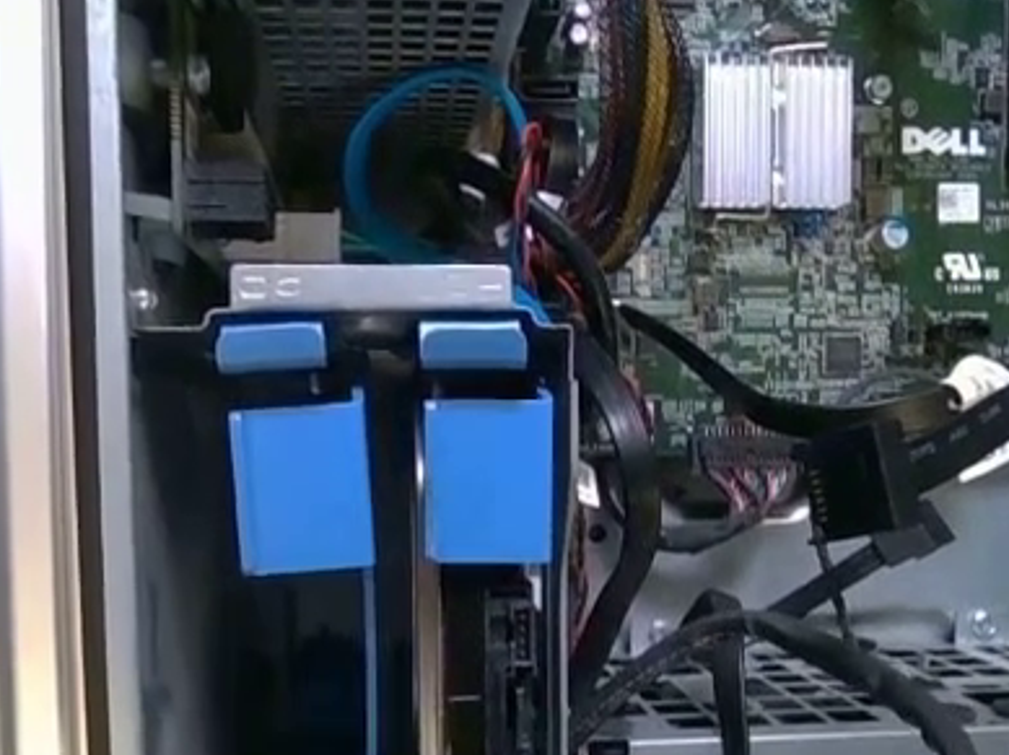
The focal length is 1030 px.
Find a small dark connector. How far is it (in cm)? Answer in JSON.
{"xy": [859, 478], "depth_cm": 13.1}
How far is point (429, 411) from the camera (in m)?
0.161
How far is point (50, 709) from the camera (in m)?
0.313
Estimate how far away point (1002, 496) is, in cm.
32.5
